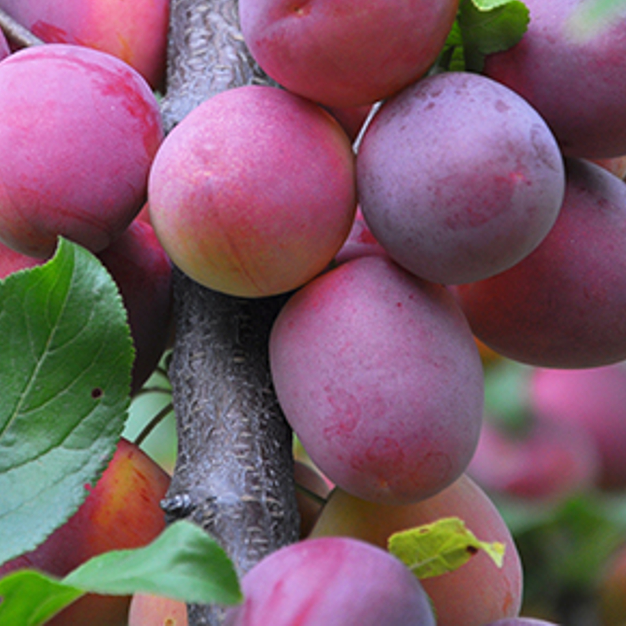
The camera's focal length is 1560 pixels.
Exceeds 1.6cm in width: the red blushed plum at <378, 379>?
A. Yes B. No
A. Yes
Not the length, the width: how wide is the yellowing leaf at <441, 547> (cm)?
1.1cm
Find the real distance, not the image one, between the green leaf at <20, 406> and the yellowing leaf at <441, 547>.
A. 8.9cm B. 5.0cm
A. 8.9cm
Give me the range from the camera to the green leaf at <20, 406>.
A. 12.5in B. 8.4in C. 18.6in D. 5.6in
A. 12.5in
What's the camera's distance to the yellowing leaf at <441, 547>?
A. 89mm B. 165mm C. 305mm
C. 305mm
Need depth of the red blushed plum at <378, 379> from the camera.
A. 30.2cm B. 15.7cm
A. 30.2cm
